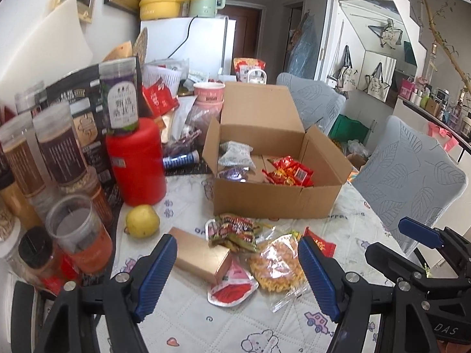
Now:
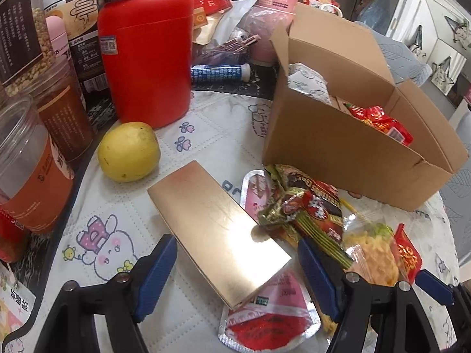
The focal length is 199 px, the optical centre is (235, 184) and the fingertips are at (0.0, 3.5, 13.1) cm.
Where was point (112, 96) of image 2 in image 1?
[120, 189]
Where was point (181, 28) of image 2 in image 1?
[156, 149]
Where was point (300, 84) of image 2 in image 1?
[232, 158]
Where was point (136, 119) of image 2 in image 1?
[140, 202]
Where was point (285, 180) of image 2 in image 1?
[223, 221]
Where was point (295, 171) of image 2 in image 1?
[227, 216]
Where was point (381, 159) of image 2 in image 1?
[277, 197]
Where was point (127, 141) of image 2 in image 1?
[143, 216]
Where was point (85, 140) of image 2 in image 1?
[111, 217]
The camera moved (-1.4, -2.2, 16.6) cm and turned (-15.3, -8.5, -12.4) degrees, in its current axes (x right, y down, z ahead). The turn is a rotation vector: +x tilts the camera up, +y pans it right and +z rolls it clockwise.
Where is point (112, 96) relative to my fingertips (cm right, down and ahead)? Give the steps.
In image 1: (120, 189)
Lens distortion: too large to triangulate
Estimated depth ≈ 17.6 cm
Right of the camera ≈ -13.8 cm
Down from the camera ≈ -9.8 cm
From the fingertips = (right, down, depth) − fingertips = (-13.8, -9.8, 17.6) − (0.0, 3.5, 13.1) = (-13.8, -13.3, 4.5) cm
Between the fingers? no
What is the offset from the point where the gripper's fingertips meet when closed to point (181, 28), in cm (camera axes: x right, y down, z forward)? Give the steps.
In image 1: (156, 149)
Lens distortion: too large to triangulate
Estimated depth ≈ 13.7 cm
Right of the camera ≈ -5.0 cm
Down from the camera ≈ -14.4 cm
From the fingertips = (right, down, depth) − fingertips = (-5.0, -14.4, 13.7) − (0.0, 3.5, 13.1) = (-5.0, -17.9, 0.6) cm
Between the fingers? no
